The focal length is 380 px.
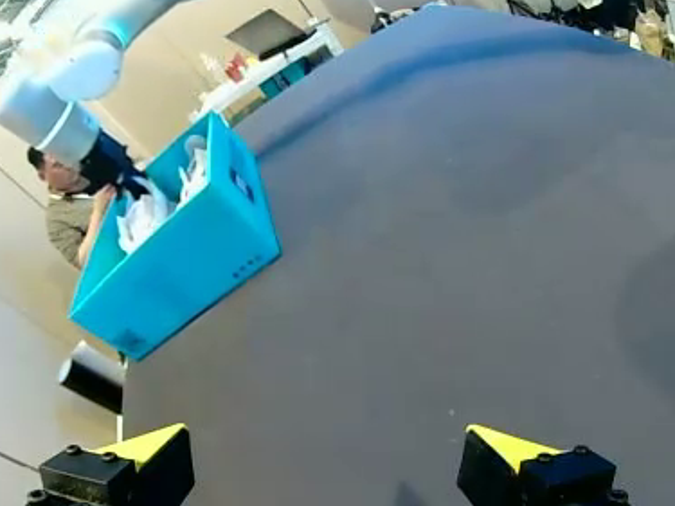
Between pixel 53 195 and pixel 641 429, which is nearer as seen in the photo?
pixel 641 429

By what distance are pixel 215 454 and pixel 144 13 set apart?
65.0 centimetres

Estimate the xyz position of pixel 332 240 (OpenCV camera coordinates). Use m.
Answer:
(-0.007, -0.015, 0.462)

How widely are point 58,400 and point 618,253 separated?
6.528ft

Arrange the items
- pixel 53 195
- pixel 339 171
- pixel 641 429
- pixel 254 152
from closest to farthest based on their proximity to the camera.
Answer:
pixel 641 429
pixel 339 171
pixel 254 152
pixel 53 195

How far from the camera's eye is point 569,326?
0.250 meters

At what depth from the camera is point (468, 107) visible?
0.497 metres

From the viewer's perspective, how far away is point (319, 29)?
61.75 inches

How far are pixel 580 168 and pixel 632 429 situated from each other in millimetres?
262

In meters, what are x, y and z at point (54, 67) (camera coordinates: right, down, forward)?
(-0.414, -0.290, 0.401)

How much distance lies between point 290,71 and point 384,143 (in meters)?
1.401

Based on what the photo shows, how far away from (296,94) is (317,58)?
1.020 meters

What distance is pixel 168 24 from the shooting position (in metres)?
1.900

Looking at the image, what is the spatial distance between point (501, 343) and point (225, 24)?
2.399 m

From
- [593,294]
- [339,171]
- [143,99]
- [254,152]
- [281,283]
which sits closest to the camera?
[593,294]

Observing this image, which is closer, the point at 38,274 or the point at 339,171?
the point at 339,171

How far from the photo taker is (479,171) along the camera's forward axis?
405 mm

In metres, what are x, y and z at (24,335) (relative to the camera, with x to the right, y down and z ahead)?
(-1.522, 0.360, 1.354)

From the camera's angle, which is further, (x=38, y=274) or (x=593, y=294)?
(x=38, y=274)

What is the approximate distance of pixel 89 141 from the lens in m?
0.511

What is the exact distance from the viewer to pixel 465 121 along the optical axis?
479 mm

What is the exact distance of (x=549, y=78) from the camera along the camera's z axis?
446mm

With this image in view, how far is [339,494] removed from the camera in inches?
10.15
